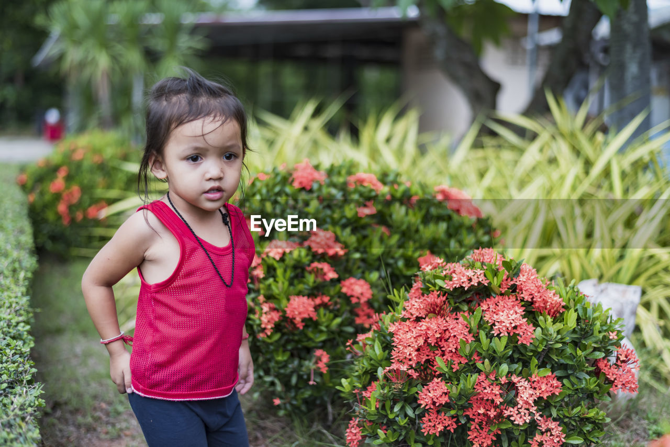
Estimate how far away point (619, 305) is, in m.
2.547
